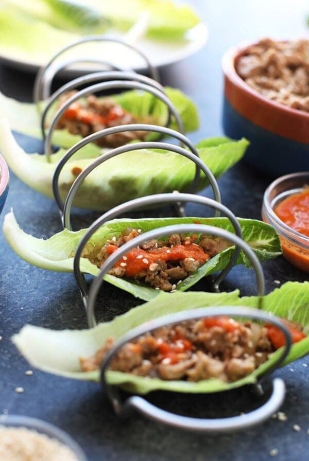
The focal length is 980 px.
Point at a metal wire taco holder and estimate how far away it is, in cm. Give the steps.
Position in the image: (144, 202)
Endpoints: (76, 42), (231, 428)
Apparent size = √((231 − 76)² + (428 − 42)²) = 416 px
Physical size ≈ 21.2 cm
Depth = focal length × physical size ÷ apparent size = 980 × 21.2 ÷ 416 = 49.9 cm
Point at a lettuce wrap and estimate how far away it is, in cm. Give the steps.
Position in the image: (69, 242)
Endpoints: (13, 248), (279, 246)
Apparent size = √((279 − 13)² + (248 − 246)²) = 266 px
Physical size ≈ 14.7 cm
Depth = focal length × physical size ÷ apparent size = 980 × 14.7 ÷ 266 = 54.2 cm
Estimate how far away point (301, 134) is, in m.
0.620
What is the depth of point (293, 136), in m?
0.624
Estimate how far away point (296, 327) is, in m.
0.502
